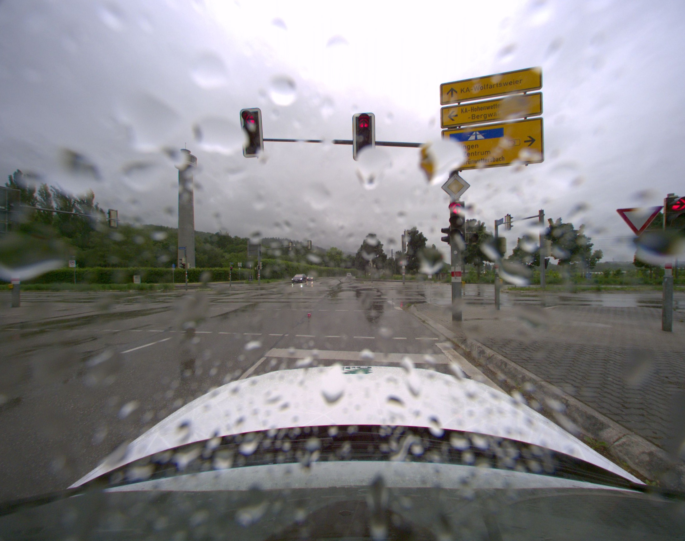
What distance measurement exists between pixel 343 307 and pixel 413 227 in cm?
3710

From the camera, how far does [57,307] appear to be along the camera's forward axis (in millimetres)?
12631

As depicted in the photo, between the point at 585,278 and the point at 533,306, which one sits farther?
the point at 585,278

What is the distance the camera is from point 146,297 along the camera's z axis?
25643 millimetres

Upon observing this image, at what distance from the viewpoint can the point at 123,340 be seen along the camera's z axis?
5916 mm

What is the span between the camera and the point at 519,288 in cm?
1750

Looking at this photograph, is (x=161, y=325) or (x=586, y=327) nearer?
(x=586, y=327)

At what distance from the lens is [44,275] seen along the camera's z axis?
3917 cm

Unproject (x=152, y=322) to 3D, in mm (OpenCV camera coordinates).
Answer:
(-6058, 1651, 7987)

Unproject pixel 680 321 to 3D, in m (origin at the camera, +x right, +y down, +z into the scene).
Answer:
(9.60, 1.50, 7.38)

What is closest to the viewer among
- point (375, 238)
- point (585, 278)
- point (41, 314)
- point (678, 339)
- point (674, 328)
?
point (678, 339)

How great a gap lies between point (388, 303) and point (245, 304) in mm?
6866

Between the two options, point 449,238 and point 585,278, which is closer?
point 449,238

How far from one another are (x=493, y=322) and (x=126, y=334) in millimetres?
9578

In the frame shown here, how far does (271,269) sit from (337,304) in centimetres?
4041

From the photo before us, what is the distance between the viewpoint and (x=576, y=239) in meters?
33.8

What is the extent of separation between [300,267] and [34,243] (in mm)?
79890

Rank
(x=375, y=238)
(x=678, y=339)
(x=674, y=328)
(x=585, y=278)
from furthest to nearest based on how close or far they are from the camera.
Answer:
(x=375, y=238), (x=585, y=278), (x=674, y=328), (x=678, y=339)

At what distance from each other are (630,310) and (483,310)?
15.1 feet

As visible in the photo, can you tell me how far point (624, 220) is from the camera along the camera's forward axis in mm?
6758

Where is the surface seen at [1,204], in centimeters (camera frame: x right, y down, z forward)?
(-1741, -320, 1291)

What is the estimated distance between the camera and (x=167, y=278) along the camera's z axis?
4393 cm

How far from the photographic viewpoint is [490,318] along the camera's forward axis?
25.6 ft
